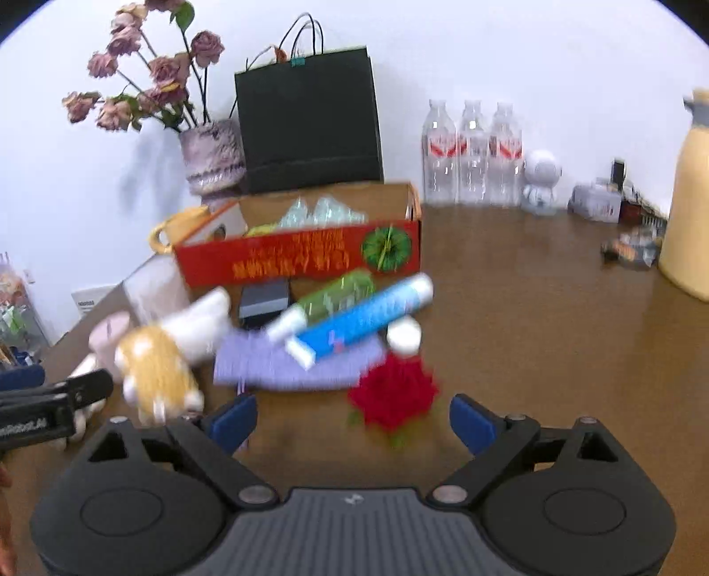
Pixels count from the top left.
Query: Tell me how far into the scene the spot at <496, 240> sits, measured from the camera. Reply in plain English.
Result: Its depth is about 46.5 centimetres.
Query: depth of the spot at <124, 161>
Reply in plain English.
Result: Estimated at 65.9 centimetres.
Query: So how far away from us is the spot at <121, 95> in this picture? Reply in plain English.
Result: 39.6 centimetres, roughly.
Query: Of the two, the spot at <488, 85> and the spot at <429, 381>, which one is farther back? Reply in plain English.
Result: The spot at <488, 85> is further away.
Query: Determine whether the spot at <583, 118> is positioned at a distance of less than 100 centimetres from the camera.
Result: Yes
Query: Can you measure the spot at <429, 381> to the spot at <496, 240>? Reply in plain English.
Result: roughly 34.6 centimetres
